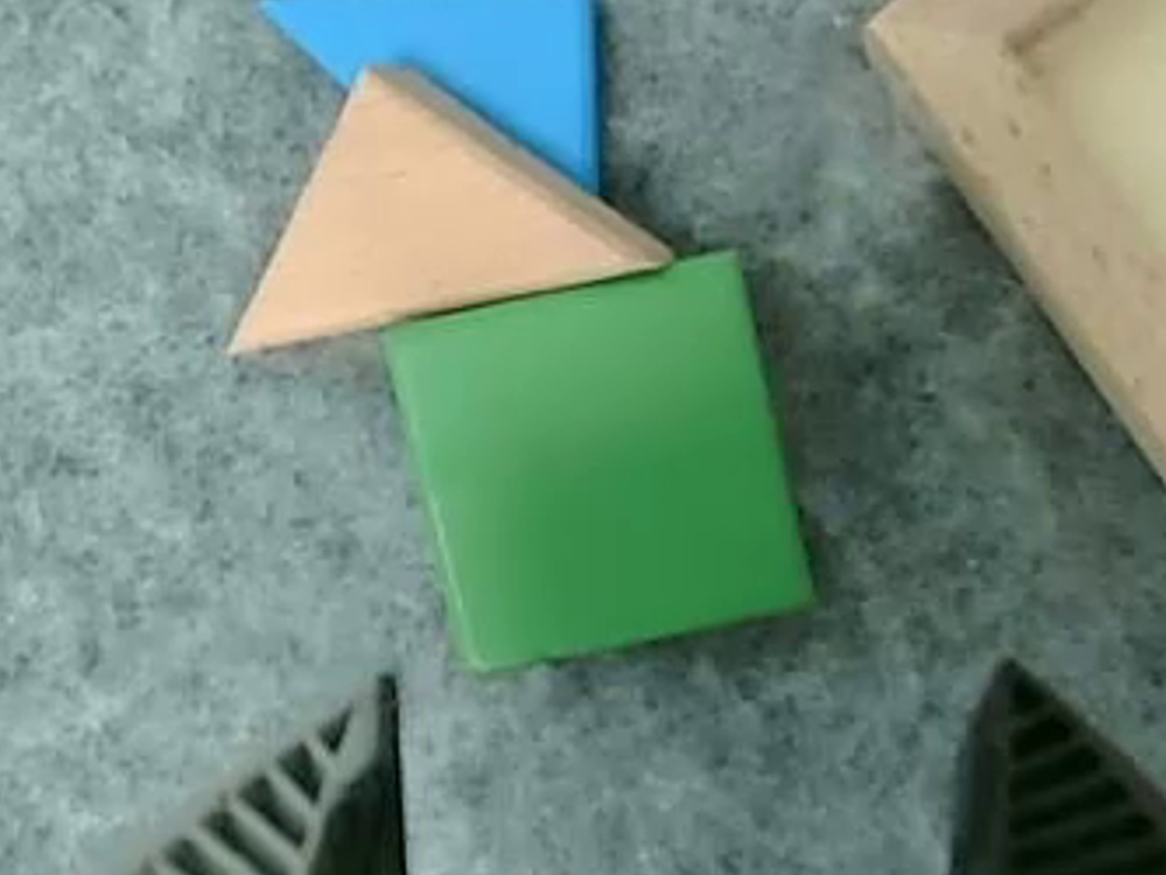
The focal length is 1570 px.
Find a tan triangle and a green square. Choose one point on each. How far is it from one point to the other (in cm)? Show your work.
Tan triangle: pixel (421, 215), depth ≈ 13.8 cm
Green square: pixel (593, 432), depth ≈ 13.7 cm
Difference in the image plane ≈ 2.4 cm
Depth difference = 13.8 - 13.7 = 0.1 cm
Straight-line distance = √(difference in the image plane² + depth difference²) = √(2.4² + 0.1²) = 2.4 cm
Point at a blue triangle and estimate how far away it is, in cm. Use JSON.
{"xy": [509, 47], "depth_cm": 14.5}
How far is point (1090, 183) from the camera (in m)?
0.14
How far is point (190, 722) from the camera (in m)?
0.15
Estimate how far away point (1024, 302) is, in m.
0.14
